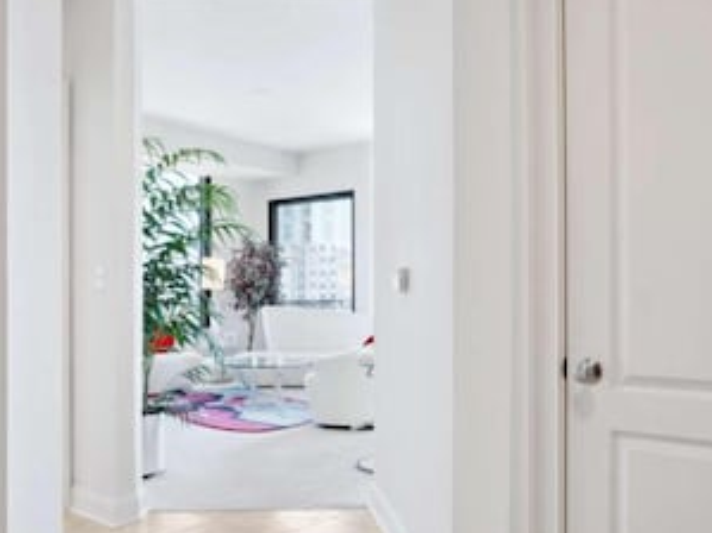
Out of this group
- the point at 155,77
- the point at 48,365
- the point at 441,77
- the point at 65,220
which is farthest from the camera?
the point at 155,77

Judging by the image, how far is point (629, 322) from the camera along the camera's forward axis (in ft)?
5.57

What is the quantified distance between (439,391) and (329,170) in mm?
6215

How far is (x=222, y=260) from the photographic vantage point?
334 inches

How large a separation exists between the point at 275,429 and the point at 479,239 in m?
3.55

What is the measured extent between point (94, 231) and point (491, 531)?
228 centimetres

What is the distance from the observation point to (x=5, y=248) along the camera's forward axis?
1524mm

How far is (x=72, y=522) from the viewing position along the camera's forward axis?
3.10 metres

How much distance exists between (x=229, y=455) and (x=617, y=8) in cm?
361

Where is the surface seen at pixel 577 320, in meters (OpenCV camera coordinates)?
(0.59, 0.15, 1.77)

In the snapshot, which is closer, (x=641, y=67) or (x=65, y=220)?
(x=641, y=67)

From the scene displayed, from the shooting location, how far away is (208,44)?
180 inches

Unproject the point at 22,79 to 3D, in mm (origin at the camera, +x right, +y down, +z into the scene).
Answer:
(-853, -476, 1640)

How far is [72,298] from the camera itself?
128 inches

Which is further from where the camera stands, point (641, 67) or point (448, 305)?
point (448, 305)

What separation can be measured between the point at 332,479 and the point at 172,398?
105 cm

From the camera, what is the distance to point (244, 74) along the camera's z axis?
5272 millimetres

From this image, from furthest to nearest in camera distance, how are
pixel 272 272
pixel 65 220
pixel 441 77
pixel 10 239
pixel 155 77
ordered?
pixel 272 272 > pixel 155 77 > pixel 65 220 > pixel 441 77 > pixel 10 239

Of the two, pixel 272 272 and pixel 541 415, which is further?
pixel 272 272

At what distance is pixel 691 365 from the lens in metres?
1.62

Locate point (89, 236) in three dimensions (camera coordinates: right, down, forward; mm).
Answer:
(-1311, -145, 3148)

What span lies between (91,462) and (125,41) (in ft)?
6.79

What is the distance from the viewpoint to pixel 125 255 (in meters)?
3.11
